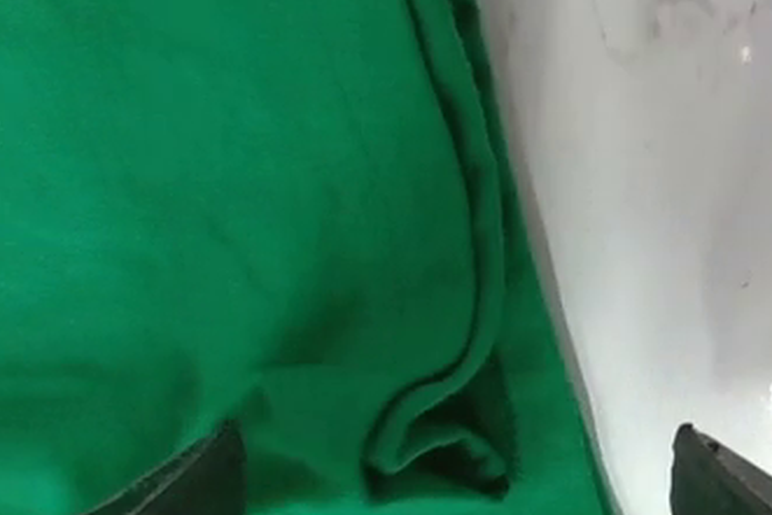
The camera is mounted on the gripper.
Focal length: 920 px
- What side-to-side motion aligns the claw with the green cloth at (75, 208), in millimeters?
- left: 71 millimeters
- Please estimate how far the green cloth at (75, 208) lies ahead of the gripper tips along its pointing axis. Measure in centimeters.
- 4.7 centimeters
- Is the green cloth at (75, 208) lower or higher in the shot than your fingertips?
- higher
